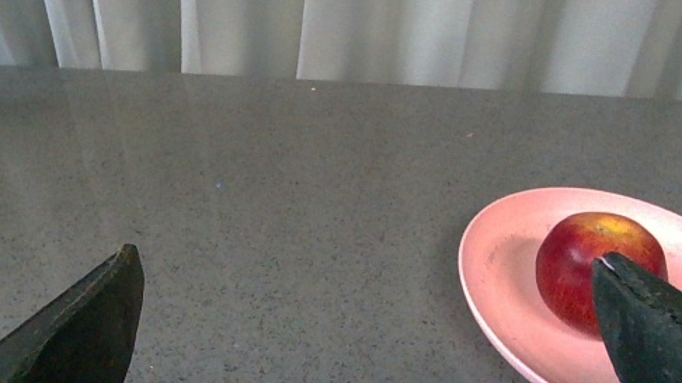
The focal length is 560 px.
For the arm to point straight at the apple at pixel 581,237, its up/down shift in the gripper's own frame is 16.2 centimetres down.
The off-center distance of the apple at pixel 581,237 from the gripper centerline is 16.8 centimetres to the right.
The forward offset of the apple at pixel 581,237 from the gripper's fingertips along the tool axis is 20.9 centimetres.
